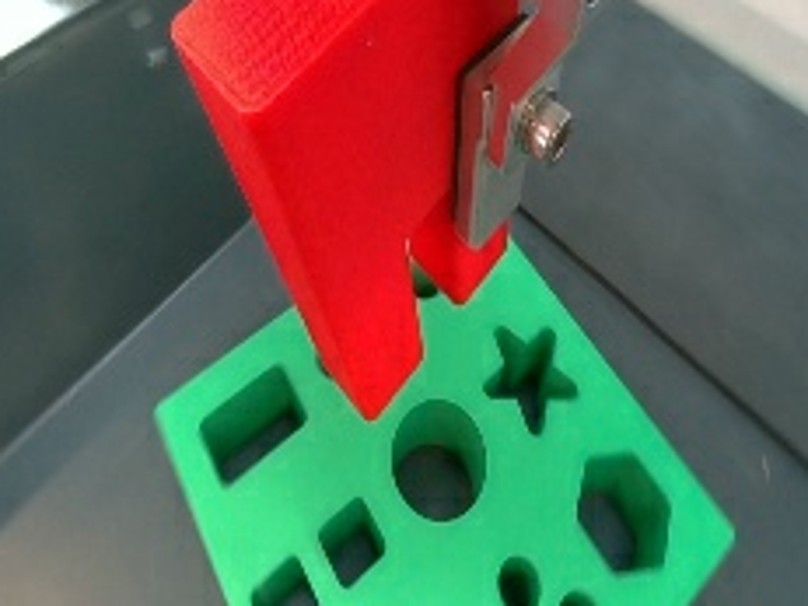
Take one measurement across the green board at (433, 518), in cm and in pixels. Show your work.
Real span ≈ 23.9 cm
Endpoints: (229, 598), (656, 433)
Apparent span = √((656 - 229)² + (598 - 433)²) = 458 px
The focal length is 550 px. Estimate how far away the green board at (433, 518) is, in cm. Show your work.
Distance from the camera = focal length · real span / apparent span = 550 · 23.9 / 458 = 28.7 cm
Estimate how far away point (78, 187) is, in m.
0.32
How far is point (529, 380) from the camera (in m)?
0.37
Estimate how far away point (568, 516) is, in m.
0.29
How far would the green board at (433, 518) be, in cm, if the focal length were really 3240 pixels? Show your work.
Distance from the camera = focal length · real span / apparent span = 3240 · 23.9 / 458 = 169.1 cm
